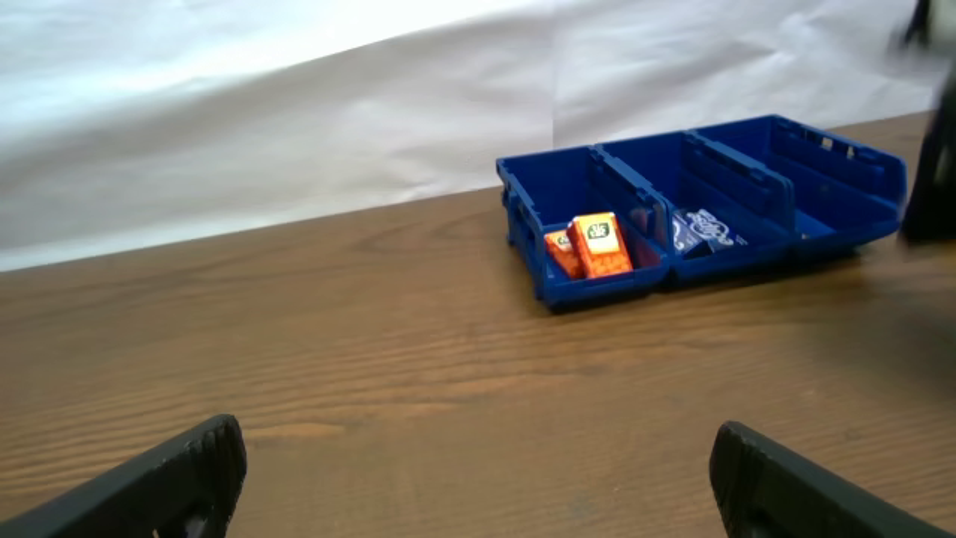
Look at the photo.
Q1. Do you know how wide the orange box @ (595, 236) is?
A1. Close to 38 millimetres.

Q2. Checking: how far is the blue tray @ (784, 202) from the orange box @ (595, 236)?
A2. They're about 145 millimetres apart.

